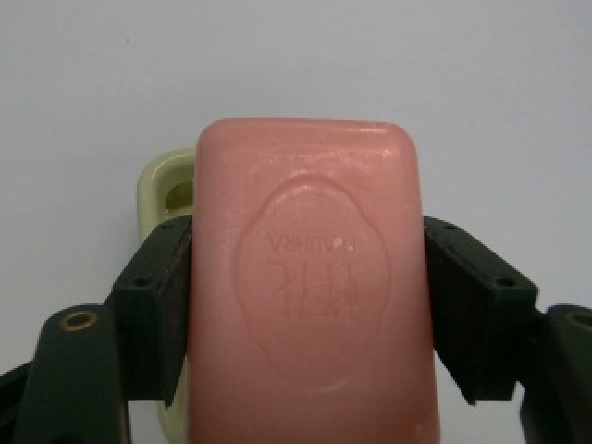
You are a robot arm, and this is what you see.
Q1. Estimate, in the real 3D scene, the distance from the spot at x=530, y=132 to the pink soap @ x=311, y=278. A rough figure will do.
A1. 23 cm.

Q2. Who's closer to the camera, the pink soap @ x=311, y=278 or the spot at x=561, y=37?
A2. The pink soap @ x=311, y=278.

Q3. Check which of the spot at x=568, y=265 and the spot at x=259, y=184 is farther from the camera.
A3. The spot at x=568, y=265.

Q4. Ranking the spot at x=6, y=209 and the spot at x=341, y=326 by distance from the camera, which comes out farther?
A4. The spot at x=6, y=209.

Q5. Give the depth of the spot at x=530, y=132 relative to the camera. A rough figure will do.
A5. 25 cm.

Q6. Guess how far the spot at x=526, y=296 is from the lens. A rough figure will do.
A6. 7 cm.

